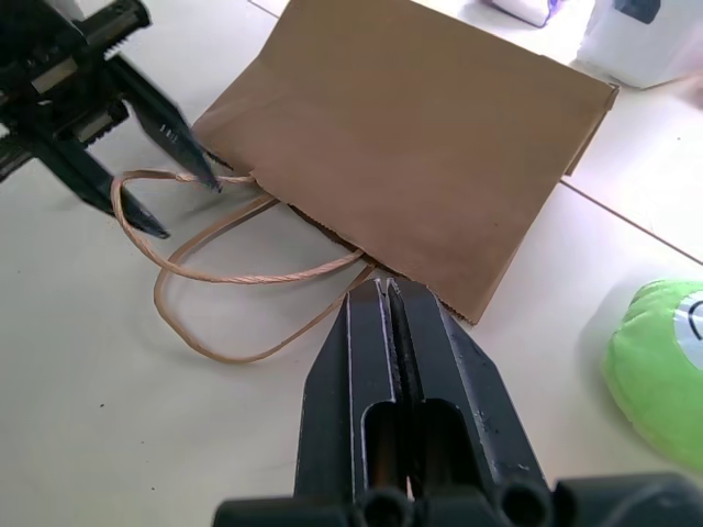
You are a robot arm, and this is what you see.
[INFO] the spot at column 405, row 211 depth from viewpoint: 9.5 inches.
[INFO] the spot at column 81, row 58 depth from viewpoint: 7.1 inches.
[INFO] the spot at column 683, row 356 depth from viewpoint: 7.6 inches.
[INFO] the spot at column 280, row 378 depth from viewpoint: 8.2 inches.
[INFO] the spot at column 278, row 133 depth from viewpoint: 10.5 inches.
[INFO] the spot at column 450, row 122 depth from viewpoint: 9.7 inches.
